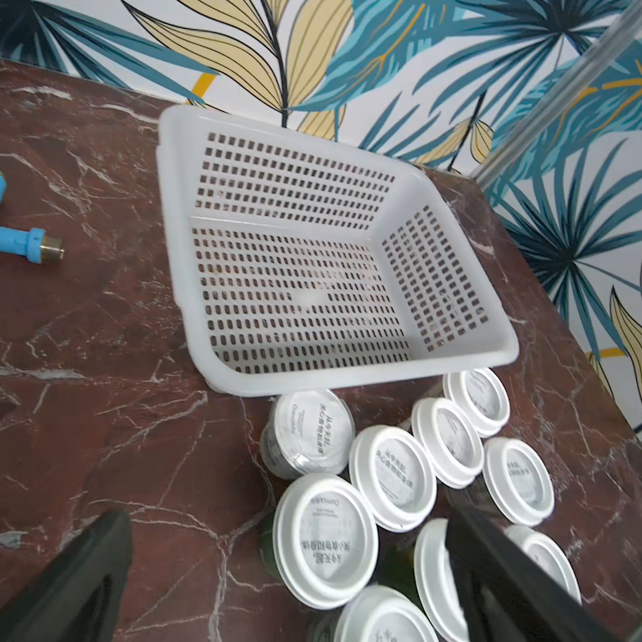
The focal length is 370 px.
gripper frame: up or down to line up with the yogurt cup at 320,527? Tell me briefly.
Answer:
Shift down.
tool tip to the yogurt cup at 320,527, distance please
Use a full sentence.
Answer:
The distance separating the yogurt cup at 320,527 from the fingertips is 169 mm.
